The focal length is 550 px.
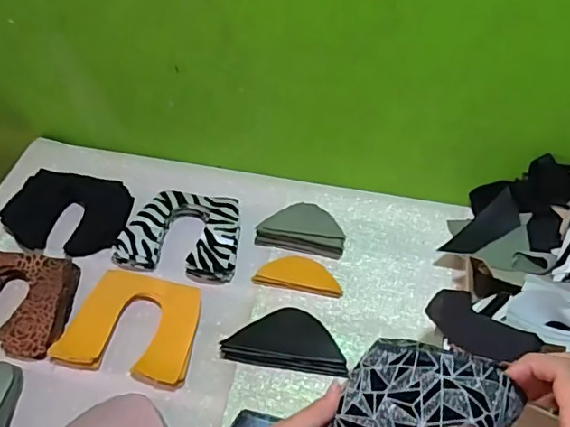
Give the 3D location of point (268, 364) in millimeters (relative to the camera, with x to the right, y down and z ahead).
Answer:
(-19, 180, 647)

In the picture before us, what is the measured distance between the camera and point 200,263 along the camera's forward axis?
70.5 cm

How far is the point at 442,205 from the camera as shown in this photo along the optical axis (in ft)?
2.658

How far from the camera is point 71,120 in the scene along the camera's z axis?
899 millimetres

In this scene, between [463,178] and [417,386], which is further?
[463,178]

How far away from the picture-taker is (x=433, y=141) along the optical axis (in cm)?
73.6

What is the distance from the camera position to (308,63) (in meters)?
0.705

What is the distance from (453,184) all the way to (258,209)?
0.287m

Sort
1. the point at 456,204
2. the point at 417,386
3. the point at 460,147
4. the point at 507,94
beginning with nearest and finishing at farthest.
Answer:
the point at 417,386 → the point at 507,94 → the point at 460,147 → the point at 456,204

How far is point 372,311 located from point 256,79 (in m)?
0.343

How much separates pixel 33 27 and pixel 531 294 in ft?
2.337

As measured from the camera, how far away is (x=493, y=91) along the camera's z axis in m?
0.651

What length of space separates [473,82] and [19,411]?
2.114 ft

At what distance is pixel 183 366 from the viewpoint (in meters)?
0.630

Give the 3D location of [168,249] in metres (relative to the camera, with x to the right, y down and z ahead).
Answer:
(-0.160, 0.050, 0.756)

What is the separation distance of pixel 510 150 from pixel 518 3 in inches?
7.66

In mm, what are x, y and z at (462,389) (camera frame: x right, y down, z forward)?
(109, 108, 327)

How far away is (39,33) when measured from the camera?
76.5 cm

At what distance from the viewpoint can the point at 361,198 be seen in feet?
2.723

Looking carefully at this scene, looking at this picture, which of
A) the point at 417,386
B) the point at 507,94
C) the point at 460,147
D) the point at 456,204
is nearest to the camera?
the point at 417,386

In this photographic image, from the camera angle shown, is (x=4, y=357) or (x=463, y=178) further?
(x=463, y=178)

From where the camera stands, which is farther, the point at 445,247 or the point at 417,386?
the point at 445,247

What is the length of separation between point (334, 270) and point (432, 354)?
382mm
